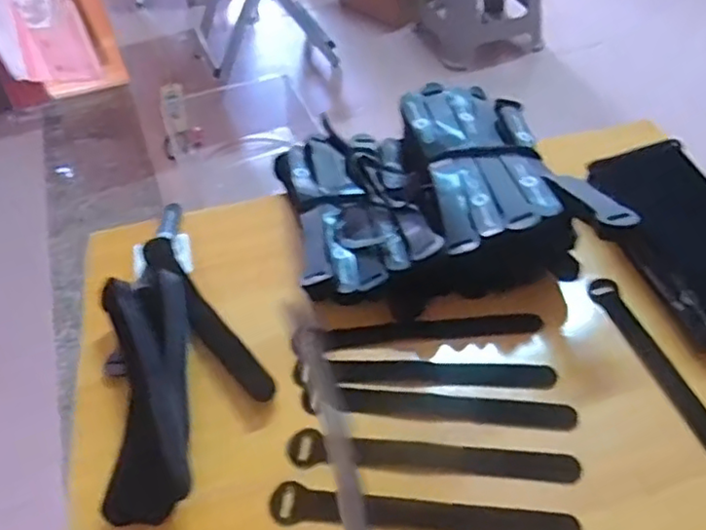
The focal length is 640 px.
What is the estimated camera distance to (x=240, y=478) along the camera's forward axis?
0.434m

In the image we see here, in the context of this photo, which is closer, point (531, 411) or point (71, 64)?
point (531, 411)

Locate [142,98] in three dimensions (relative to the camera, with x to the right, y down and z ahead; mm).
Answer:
(-539, -427, 1663)

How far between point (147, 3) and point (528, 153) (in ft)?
6.192

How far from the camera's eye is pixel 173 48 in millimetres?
1910

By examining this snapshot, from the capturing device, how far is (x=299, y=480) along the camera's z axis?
0.430 metres

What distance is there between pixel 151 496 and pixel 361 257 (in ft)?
0.773

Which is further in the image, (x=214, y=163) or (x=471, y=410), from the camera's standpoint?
(x=214, y=163)

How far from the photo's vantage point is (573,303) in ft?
1.737

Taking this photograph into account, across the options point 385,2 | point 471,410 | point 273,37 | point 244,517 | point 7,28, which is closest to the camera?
point 244,517

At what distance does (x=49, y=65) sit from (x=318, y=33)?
0.690 m

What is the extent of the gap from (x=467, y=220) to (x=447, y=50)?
4.701ft

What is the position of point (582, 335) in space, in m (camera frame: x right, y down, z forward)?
(0.186, 0.057, 0.506)

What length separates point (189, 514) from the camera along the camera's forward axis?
41.9 centimetres

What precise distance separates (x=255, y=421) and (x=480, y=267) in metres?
0.216

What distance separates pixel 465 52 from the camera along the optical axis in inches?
69.99

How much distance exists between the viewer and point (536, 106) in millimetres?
1779

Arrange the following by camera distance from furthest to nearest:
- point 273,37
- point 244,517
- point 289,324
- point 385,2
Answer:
1. point 273,37
2. point 385,2
3. point 289,324
4. point 244,517

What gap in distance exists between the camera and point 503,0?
5.949 feet

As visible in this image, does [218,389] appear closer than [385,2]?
Yes

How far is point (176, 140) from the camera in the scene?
150.2 centimetres

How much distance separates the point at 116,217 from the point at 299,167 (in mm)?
947

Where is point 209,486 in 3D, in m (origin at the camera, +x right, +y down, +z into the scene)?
(-0.096, 0.149, 0.432)
